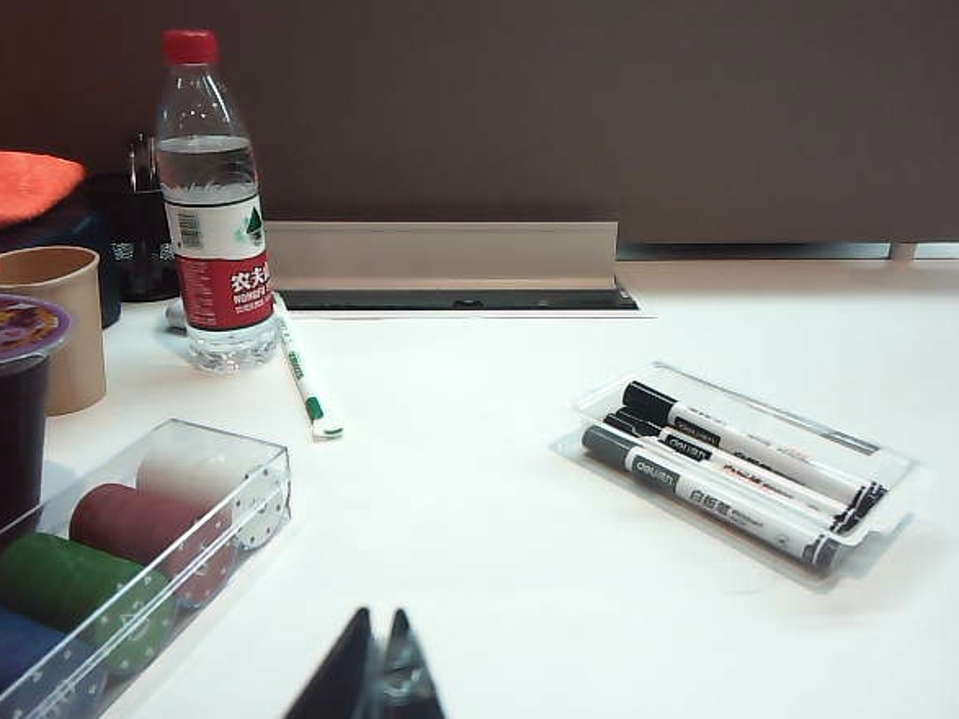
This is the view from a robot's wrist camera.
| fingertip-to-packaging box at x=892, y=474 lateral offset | right 232 millimeters |
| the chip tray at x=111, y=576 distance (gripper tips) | 238 millimeters |
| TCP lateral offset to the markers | right 157 millimeters |
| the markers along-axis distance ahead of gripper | 252 millimeters |
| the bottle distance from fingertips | 430 millimeters |
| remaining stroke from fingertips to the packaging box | 237 millimeters |
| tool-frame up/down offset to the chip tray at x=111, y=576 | down 142 millimeters |
